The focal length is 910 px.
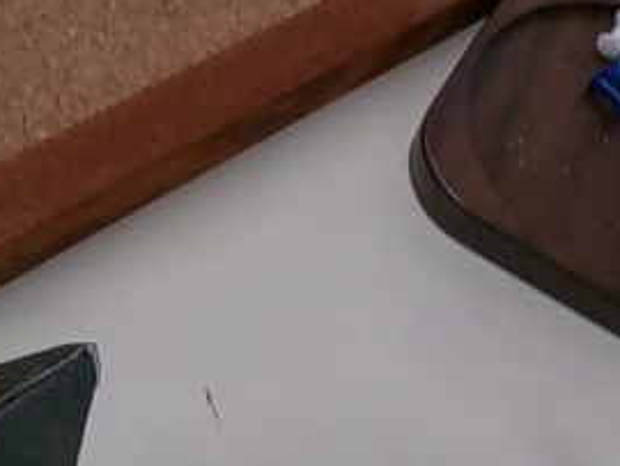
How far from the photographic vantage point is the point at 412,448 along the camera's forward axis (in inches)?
7.26

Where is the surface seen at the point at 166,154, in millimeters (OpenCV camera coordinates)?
(-30, -16, 192)

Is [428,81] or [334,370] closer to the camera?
[334,370]

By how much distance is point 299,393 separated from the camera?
18.6cm

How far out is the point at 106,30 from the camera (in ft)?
0.677

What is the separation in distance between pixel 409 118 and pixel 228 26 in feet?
0.160

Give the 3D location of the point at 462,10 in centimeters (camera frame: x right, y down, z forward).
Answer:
(3.9, -5.6, 23.1)

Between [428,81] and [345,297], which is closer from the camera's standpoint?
[345,297]

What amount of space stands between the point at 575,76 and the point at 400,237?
0.063m

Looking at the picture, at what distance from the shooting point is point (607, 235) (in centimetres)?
20.4

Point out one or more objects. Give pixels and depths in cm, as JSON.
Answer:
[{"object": "tray", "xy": [616, 159], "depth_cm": 21.5}]

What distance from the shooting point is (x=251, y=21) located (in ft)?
0.706

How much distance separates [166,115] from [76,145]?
20 mm

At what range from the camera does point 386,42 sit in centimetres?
21.9

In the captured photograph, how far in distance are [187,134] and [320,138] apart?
36mm

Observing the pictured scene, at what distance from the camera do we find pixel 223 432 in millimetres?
180

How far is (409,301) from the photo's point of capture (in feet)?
0.656

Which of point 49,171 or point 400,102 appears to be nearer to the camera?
point 49,171
